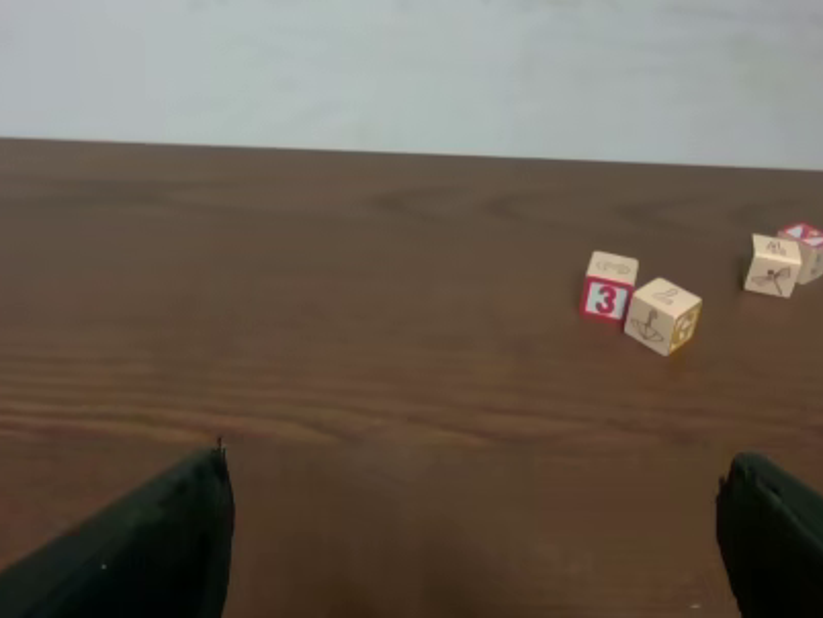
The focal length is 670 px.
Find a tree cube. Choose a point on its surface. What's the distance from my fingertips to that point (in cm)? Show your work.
Where the fingertips would meet: at (470, 486), depth: about 9.5 cm
Tree cube: at (662, 318), depth: about 37.9 cm
Ahead = object depth - fingertip depth = 37.9 - 9.5 = 28.4 cm
Right of the fingertips: about 10.6 cm
Down from the fingertips: about 0.4 cm
Total distance = sqrt(ahead^2 + right^2 + down^2) = sqrt(28.4^2 + 10.6^2 + 0.4^2) = 30.3 cm
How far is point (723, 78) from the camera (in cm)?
58.8
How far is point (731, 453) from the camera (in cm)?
32.8
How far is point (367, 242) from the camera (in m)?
0.478
